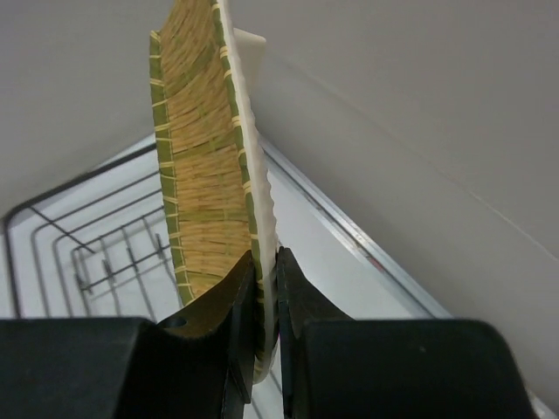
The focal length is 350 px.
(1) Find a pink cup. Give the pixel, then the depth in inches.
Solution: I can't see the pink cup here.
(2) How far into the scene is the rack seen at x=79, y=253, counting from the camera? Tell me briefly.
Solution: The rack seen at x=79, y=253 appears at a camera distance of 18.3 inches.
